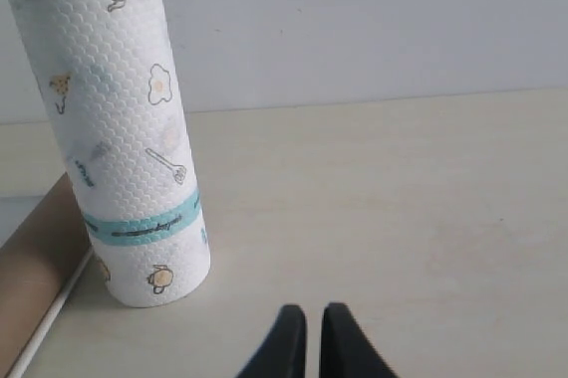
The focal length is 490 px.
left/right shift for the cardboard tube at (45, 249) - left by 0.200 metres
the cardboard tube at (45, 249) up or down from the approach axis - down
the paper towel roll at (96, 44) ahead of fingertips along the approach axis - 0.184 metres
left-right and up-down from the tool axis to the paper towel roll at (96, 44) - left by 0.118 metres / up by 0.061 metres
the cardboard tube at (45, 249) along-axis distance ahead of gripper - 0.237 metres
